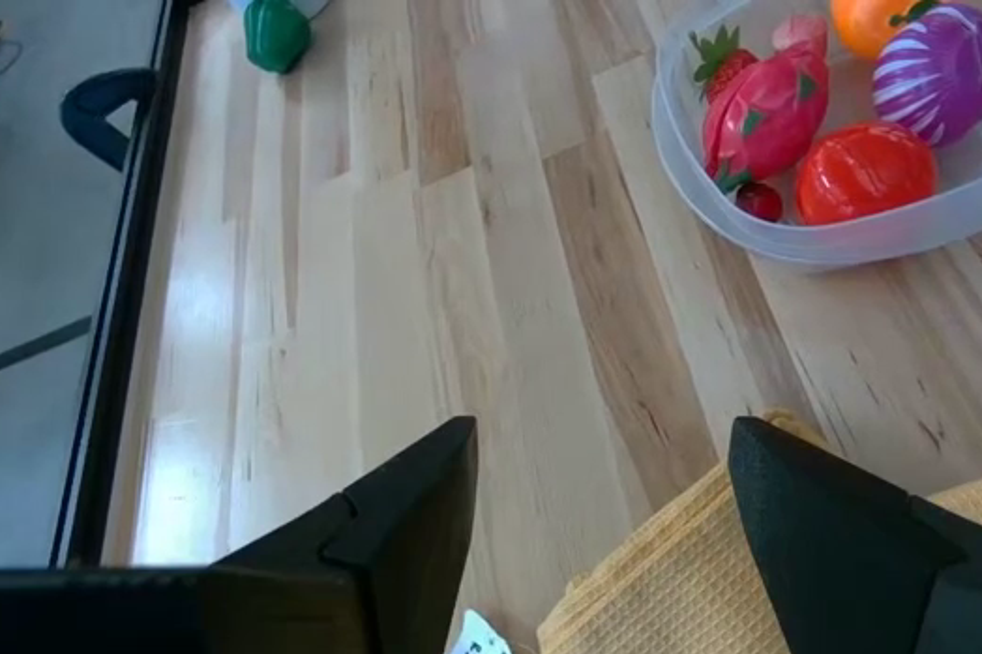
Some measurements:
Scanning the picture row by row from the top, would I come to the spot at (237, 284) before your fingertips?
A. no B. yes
B
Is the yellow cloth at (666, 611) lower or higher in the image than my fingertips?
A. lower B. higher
A
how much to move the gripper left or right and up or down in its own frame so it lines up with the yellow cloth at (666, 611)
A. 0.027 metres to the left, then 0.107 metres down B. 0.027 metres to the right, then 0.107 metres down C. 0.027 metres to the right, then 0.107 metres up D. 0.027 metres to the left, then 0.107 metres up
B
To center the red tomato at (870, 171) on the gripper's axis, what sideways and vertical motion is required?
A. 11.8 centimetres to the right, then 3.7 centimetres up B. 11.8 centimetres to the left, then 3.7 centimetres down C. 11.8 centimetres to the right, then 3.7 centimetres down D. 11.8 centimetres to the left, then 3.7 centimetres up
A
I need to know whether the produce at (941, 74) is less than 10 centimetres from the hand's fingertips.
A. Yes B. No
B
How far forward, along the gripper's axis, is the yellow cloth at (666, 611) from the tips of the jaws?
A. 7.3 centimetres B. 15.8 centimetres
A
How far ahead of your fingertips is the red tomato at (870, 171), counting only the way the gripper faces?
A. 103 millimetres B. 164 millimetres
B
